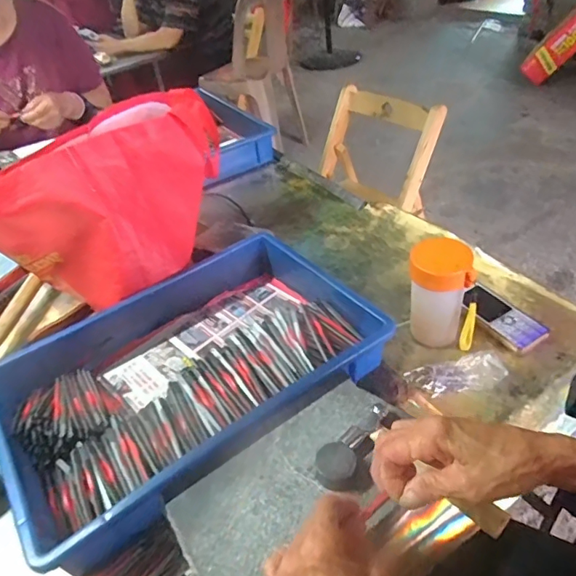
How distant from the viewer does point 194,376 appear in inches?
22.06

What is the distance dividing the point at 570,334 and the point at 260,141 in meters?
0.70

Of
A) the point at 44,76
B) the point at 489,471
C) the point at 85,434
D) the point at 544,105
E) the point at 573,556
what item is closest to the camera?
the point at 489,471

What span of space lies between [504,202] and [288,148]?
1120 mm

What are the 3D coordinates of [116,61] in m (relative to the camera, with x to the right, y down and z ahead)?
(-0.742, -0.982, 2.097)

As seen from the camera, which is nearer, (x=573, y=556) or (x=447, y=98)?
(x=573, y=556)

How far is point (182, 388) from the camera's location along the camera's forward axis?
54.9cm

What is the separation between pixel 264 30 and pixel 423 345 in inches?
77.40

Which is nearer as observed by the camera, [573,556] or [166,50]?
[573,556]

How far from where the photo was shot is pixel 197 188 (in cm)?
74.8

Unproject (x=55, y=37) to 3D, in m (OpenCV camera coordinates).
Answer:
(-0.602, -0.649, 1.253)

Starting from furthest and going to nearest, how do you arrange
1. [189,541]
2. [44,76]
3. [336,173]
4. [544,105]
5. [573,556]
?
[544,105] → [336,173] → [44,76] → [573,556] → [189,541]

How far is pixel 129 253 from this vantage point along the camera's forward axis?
0.65m

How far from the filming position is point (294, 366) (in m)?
0.57

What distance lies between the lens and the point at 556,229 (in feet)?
5.35

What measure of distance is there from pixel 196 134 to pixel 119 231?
20.1 centimetres

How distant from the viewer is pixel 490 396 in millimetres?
566

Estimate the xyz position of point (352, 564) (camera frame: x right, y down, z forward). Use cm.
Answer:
(3.6, 15.6, 27.3)

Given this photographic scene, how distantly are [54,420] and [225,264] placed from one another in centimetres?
30.7

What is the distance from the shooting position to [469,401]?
56.7 cm

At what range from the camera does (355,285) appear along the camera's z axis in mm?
740

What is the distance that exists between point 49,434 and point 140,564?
181 mm

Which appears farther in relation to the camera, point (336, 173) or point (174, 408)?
point (336, 173)
